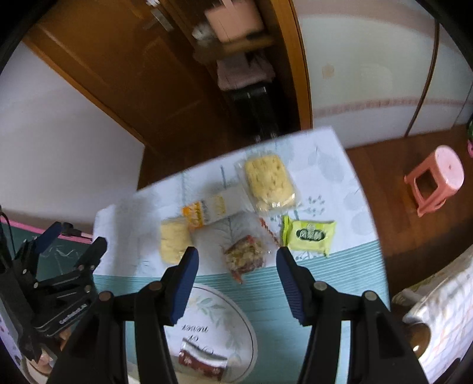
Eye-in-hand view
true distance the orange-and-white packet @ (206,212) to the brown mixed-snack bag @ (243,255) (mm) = 93
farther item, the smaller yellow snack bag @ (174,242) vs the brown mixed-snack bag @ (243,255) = smaller yellow snack bag
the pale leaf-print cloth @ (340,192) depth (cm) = 23
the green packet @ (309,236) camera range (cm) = 21
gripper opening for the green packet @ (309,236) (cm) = 4
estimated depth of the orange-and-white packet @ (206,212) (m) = 0.28
